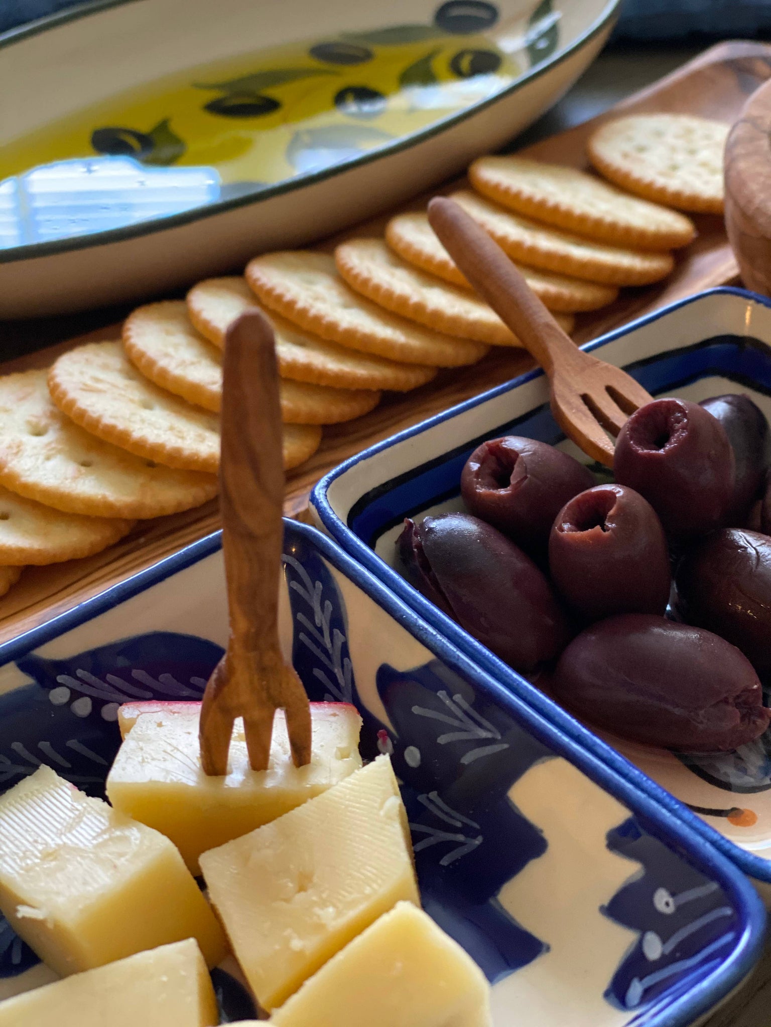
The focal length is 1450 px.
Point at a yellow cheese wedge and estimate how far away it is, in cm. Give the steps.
Location: (232, 797)
Endpoints: (107, 787), (360, 758)
Apparent size = √((360 - 107)² + (787 - 758)²) = 255 px
Real size ≈ 3.3 cm
Distance = focal length · real size / apparent size = 1450 · 3.3 / 255 = 18.8 cm
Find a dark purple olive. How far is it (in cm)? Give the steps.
Location: (485, 587)
Endpoints: (407, 520), (559, 651)
Apparent size = √((559 - 407)² + (651 - 520)²) = 201 px
Real size ≈ 3.0 cm
Distance = focal length · real size / apparent size = 1450 · 3.0 / 201 = 21.6 cm
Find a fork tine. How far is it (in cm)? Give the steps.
Location: (582, 426)
Endpoints: (554, 390), (612, 466)
Apparent size = √((612 - 554)² + (466 - 390)²) = 96 px
Real size ≈ 1.6 cm
Distance = focal length · real size / apparent size = 1450 · 1.6 / 96 = 24.2 cm
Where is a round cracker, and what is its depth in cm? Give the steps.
Location: (202, 370)
Endpoints: (123, 333), (360, 415)
Apparent size = √((360 - 123)² + (415 - 333)²) = 251 px
Real size ≈ 4.8 cm
Distance = focal length · real size / apparent size = 1450 · 4.8 / 251 = 27.7 cm
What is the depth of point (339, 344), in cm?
28.5
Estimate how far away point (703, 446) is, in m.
0.218
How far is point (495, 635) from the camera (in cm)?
21.1
